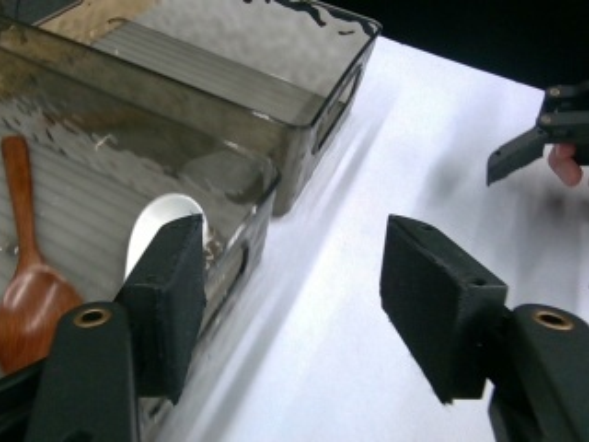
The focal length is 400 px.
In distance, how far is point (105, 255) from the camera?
228 mm

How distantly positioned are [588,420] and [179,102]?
22.0 centimetres

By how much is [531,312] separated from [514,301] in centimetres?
22.2

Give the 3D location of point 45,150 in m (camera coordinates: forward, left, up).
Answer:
(0.268, 0.177, 0.050)

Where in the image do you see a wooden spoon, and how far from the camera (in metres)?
(26, 295), 0.189 metres

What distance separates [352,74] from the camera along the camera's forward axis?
0.272 meters

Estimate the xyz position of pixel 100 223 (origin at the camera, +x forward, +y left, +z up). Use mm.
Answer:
(240, 122, -2)

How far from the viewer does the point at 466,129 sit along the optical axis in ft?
1.197

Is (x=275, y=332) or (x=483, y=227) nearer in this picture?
(x=275, y=332)

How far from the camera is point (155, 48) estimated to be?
36.4cm

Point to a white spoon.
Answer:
[162,220]

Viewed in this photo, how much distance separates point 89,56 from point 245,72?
6.32 inches

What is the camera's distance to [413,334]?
8.8 centimetres

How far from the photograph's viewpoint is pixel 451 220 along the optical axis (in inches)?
11.70

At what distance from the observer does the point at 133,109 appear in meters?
0.205

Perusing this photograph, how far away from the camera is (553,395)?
0.180 ft

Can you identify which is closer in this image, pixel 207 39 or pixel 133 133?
pixel 133 133

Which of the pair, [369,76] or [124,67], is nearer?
[124,67]

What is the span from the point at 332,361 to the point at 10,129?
0.274m
